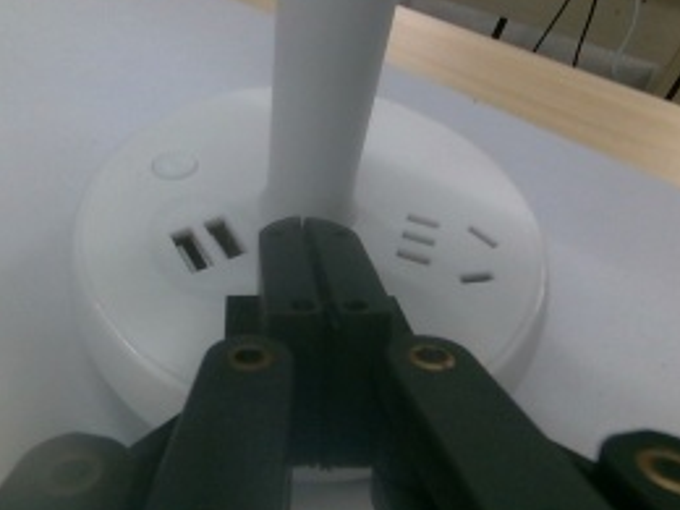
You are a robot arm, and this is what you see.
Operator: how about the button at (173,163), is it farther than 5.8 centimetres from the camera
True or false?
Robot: True.
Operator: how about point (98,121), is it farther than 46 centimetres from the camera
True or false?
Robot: False.
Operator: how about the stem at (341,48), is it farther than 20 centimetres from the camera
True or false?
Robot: False.
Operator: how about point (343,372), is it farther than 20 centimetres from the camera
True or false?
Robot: False.
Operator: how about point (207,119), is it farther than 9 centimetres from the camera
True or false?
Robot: True.
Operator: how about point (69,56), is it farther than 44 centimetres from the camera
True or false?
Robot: False.
